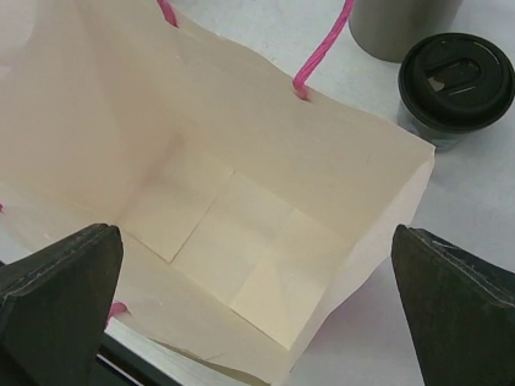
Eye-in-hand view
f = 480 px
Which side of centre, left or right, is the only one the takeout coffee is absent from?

Left.

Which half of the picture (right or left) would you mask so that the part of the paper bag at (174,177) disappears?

Left.

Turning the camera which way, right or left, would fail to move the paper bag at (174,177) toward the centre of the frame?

Right.

